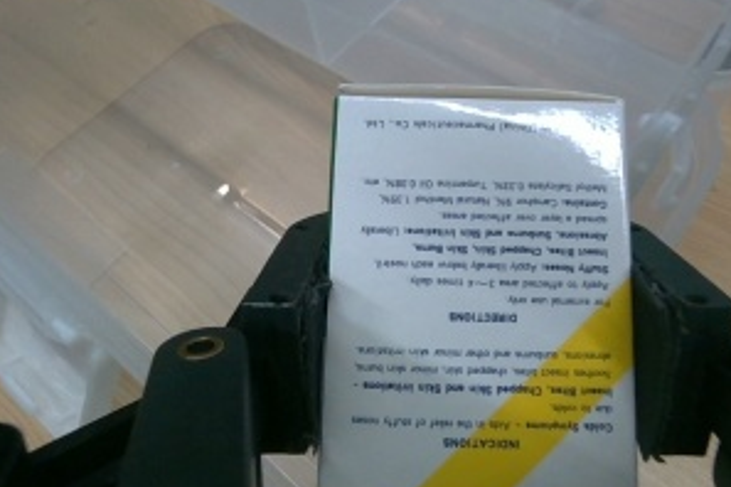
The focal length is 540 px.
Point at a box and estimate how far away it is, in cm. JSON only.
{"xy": [478, 419], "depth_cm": 7.9}
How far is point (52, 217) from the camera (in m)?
0.30
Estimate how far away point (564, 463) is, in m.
0.08
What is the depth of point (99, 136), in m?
0.32
